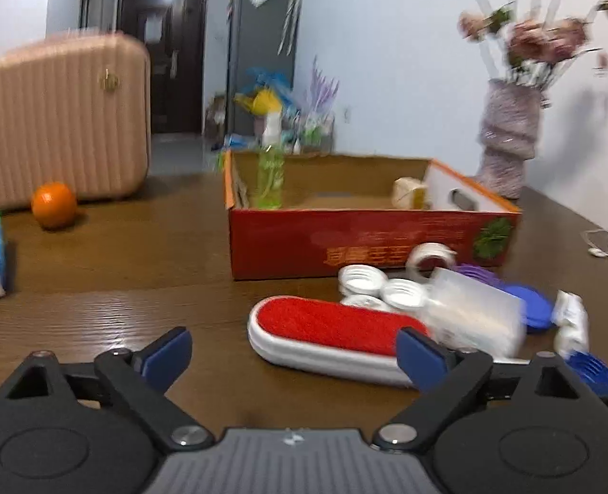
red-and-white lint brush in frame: Y
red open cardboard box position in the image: x=369, y=240
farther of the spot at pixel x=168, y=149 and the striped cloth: not in this picture
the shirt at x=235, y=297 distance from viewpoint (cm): not visible
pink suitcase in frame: Y
